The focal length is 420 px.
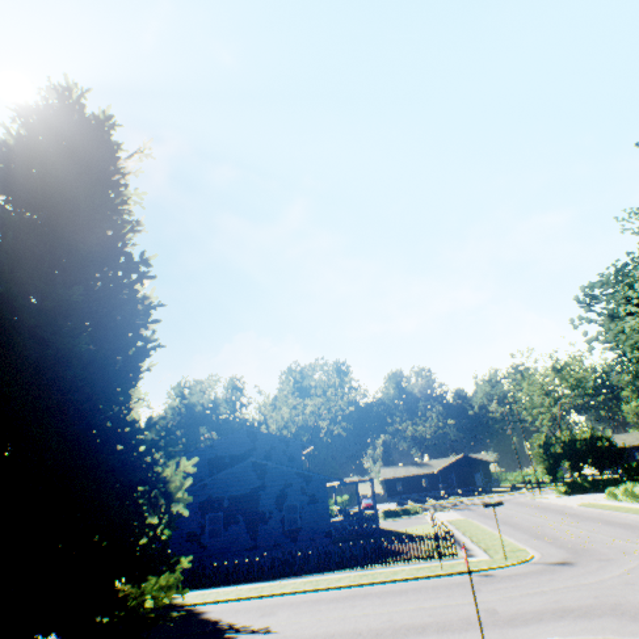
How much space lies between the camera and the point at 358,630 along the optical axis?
43.9ft

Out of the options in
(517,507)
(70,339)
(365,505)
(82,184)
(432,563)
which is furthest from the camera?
(365,505)

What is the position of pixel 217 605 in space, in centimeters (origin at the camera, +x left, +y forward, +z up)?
(444, 1939, -1254)

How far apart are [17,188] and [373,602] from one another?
17.4m

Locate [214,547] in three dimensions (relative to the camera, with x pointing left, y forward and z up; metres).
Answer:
(6.59, 27.83, -14.44)

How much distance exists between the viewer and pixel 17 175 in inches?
387

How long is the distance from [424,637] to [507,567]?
27.6 ft

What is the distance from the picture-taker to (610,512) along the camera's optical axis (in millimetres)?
29881

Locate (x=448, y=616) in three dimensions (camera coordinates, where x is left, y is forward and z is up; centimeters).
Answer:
(-406, 1344, -925)

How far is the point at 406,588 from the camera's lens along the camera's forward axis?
17522 millimetres

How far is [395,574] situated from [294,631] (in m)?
7.34

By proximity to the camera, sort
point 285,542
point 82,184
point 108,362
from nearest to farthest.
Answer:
point 108,362 < point 82,184 < point 285,542

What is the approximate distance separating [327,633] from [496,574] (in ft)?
27.0

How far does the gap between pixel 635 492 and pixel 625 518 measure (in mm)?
7822

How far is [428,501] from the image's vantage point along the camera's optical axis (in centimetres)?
6603

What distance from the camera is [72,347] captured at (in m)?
9.19

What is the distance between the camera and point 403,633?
12.6 meters

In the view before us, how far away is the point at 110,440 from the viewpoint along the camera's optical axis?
9.58 m

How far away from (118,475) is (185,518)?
70.8 feet

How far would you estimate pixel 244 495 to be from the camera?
29.2 meters

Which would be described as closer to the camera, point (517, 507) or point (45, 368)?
point (45, 368)

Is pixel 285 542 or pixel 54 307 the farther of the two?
pixel 285 542

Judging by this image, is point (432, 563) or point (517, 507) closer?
point (432, 563)
